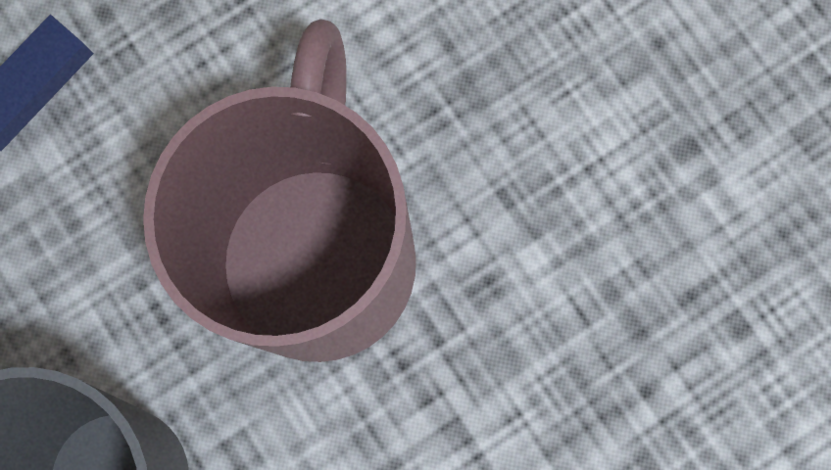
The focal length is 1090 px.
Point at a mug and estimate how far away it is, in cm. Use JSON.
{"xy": [284, 215], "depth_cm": 42.9}
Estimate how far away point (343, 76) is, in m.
0.398
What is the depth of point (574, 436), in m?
0.417
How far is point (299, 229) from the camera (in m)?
0.428
